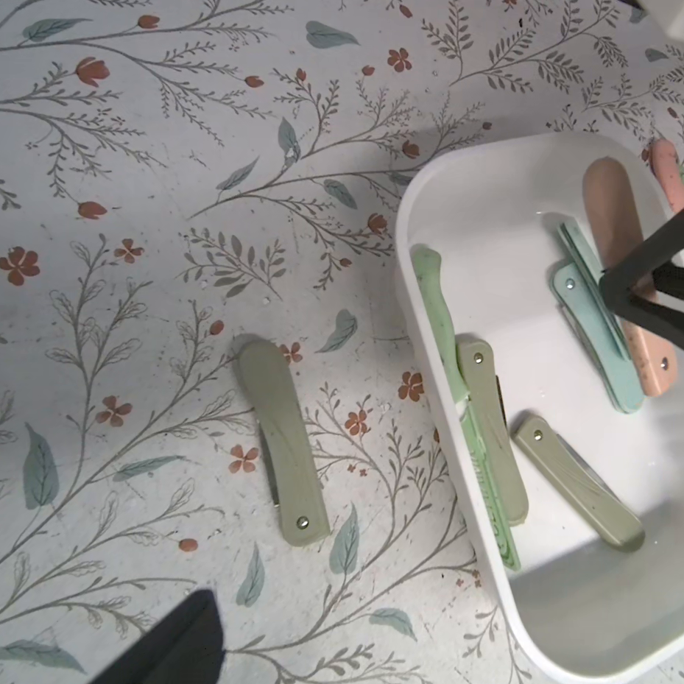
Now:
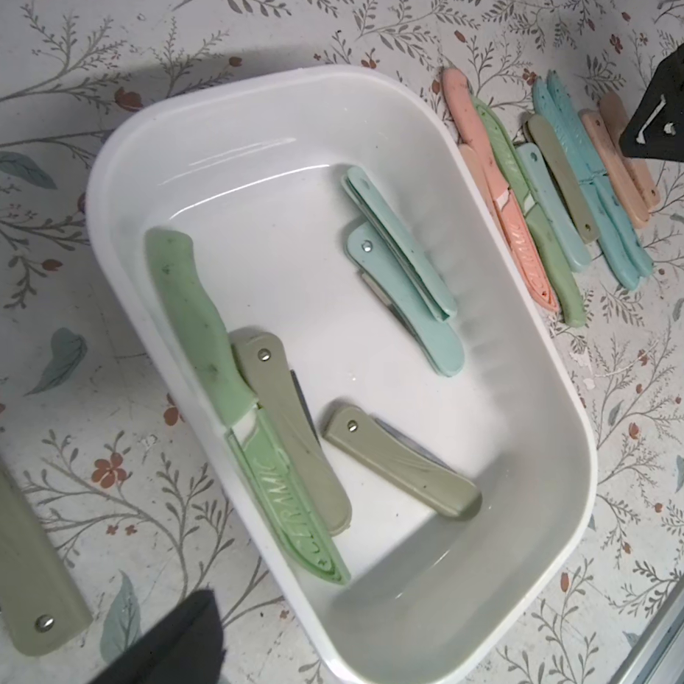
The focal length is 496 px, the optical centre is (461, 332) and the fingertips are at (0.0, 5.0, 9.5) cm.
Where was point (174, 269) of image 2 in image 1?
[426, 278]
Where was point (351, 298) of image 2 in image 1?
[551, 326]
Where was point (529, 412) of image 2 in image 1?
out of view
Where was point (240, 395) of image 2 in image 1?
[458, 386]
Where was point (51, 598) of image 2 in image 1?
[310, 505]
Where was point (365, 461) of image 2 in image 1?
[544, 469]
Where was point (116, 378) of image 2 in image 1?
[372, 354]
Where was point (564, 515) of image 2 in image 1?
out of view
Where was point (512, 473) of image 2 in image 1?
[676, 521]
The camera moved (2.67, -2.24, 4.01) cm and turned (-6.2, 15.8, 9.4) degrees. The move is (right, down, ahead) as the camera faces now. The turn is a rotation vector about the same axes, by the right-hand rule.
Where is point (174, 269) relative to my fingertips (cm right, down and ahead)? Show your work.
Match in image 1: (426, 278)
Lens distortion: small
Corrected for the turn = (426, 278) rotated by (6.2, -15.8, -9.4) degrees = (267, 236)
Disparity in x = 267 - 174 = 93 px
Pixels from centre = 267 - 461 = -194 px
Depth = (focal length * move right - pixels from centre * move ahead) / disparity = (496 * 2.67 - (-194) * 4.01) / 93 = (1324.32 - (-777.94)) / 93 = 2102.26 / 93 = 22.6 cm
Right of the camera ~ -13.1 cm
Down from the camera ~ -2.7 cm
From the fingertips = (right, down, depth) - fingertips = (-13.1, -2.7, 22.6) - (0.0, 5.0, 9.5) = (-13.1, -7.7, 13.1) cm
If I closed now, would that point be between the fingertips? no
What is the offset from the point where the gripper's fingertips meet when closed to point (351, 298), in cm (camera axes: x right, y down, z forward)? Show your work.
Match in image 1: (551, 326)
Lens distortion: small
Corrected for the turn = (551, 326) rotated by (6.2, -15.8, -9.4) degrees = (407, 269)
Disparity in x = 407 - 351 = 56 px
Pixels from centre = 407 - 461 = -54 px
Depth = (focal length * move right - pixels from centre * move ahead) / disparity = (496 * 2.67 - (-54) * 4.01) / 56 = (1324.32 - (-216.54)) / 56 = 1540.86 / 56 = 27.5 cm
Right of the camera ~ -6.1 cm
Down from the camera ~ -1.7 cm
From the fingertips = (right, down, depth) - fingertips = (-6.1, -1.7, 27.5) - (0.0, 5.0, 9.5) = (-6.1, -6.7, 18.0) cm
If I closed now, would that point be between the fingertips? no
